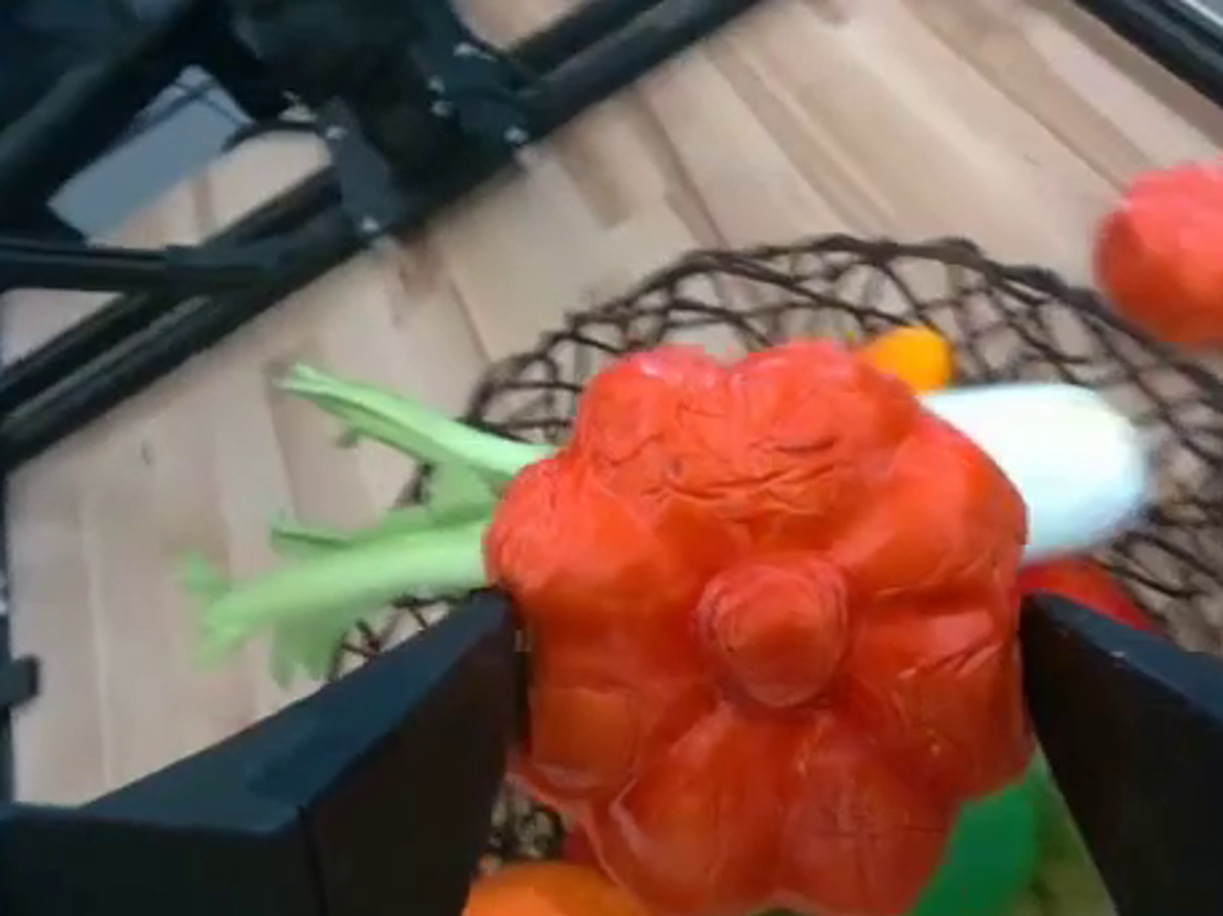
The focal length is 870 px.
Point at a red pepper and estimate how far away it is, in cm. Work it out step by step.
Pixel: (770, 631)
Edges: (533, 645), (1013, 627)
Size in pixels = √((1013 − 533)² + (645 − 627)²) = 480 px
Actual size ≈ 5.6 cm
Distance = focal length × actual size / size in pixels = 870 × 5.6 / 480 = 10.2 cm
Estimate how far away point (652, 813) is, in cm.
9.8
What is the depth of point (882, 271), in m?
0.303
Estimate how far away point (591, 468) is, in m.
0.105
